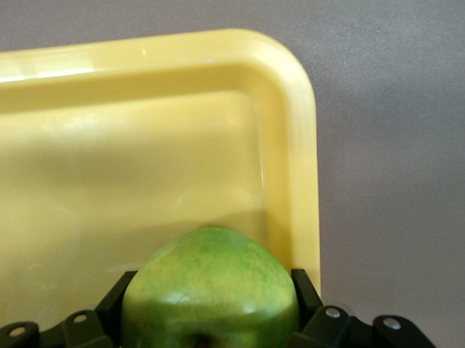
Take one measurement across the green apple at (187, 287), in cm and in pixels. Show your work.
True size ~ 7.1 cm
Edge pixels: (128, 287), (293, 287)
Apparent size = 293 - 128 = 165 px
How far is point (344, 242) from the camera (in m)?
0.17
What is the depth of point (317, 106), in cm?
15.5
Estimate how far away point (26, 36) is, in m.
0.15
